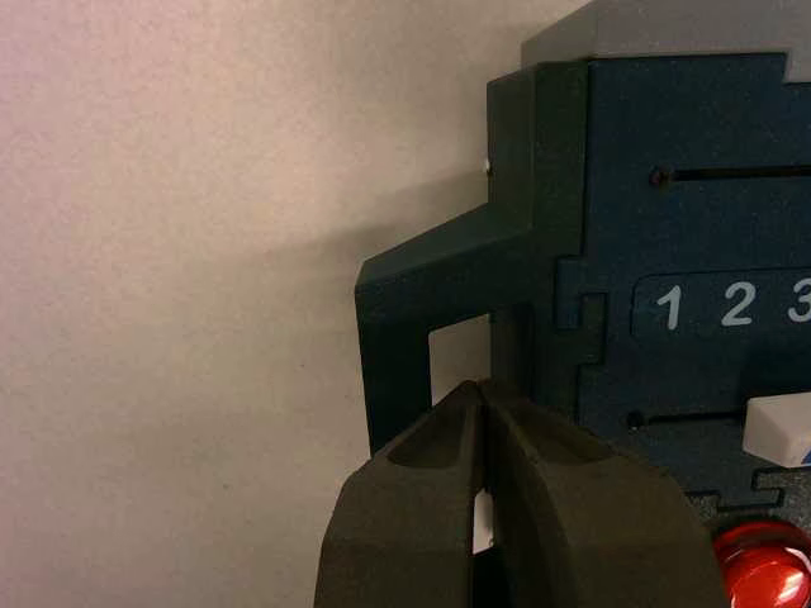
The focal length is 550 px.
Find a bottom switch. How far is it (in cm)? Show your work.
Pixel: (798, 433)
Opposite edges: (793, 394), (800, 467)
Size in the image = √((800 − 793)² + (467 − 394)²) = 73 px
Real size ≈ 1.5 cm
Distance = focal length × real size ÷ size in the image = 550 × 1.5 ÷ 73 = 11.3 cm
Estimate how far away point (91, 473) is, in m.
0.219
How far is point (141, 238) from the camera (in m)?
0.186
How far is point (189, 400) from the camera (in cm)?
21.0
